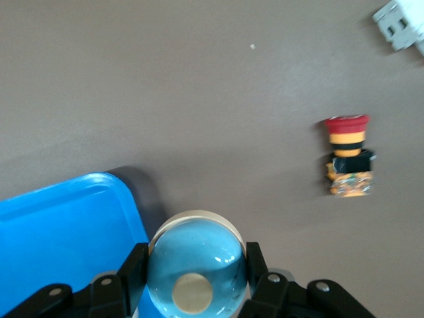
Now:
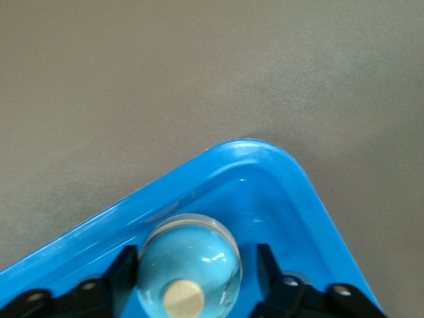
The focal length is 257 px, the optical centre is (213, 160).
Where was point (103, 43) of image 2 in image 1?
[51, 94]
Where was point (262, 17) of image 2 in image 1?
[142, 98]
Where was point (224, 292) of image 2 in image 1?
moved
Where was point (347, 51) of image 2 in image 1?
[189, 129]
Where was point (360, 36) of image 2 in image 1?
[199, 122]
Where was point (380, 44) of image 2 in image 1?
[210, 129]
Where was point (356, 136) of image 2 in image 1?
[185, 180]
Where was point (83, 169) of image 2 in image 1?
[30, 162]
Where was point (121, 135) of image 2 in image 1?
[53, 149]
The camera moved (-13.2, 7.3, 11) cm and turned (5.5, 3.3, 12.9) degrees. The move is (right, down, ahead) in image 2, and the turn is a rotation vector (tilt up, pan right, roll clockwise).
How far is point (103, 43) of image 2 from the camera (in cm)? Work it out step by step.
Same point in image 1: (51, 94)
Lens distortion: small
Corrected for the turn = (51, 94) rotated by (-5.5, -3.3, -12.9) degrees = (24, 158)
Parallax in y = 158 - 43 = 115 px
Pixels from centre = 158 - 160 = -2 px
Depth = (focal length * move down - pixels from centre * move ahead) / parallax = (257 * 7.3 - (-2) * 11) / 115 = (1876.1 - (-22)) / 115 = 1898.1 / 115 = 16.5 cm
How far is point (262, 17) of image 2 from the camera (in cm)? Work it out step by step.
Same point in image 1: (142, 98)
Lens distortion: small
Corrected for the turn = (142, 98) rotated by (-5.5, -3.3, -12.9) degrees = (118, 141)
Parallax in x = 118 - 262 = -144 px
Pixels from centre = 118 - 213 = -95 px
Depth = (focal length * move right - pixels from centre * move ahead) / parallax = (257 * (-13.2) - (-95) * 11) / (-144) = (-3392.4 - (-1045)) / (-144) = -2347.4 / (-144) = 16.3 cm
